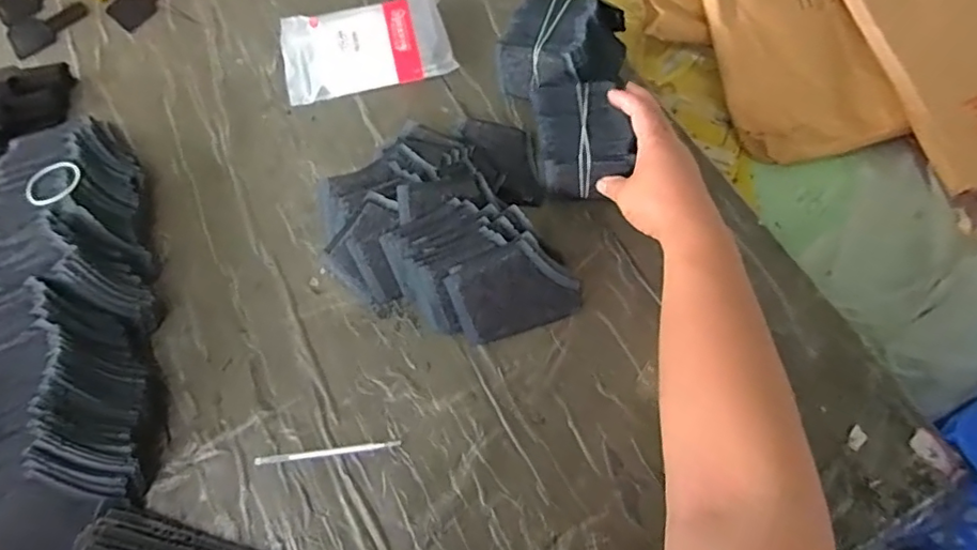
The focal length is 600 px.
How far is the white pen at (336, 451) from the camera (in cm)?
47.7
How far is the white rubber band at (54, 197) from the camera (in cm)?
52.4
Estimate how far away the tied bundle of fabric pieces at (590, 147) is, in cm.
54.6
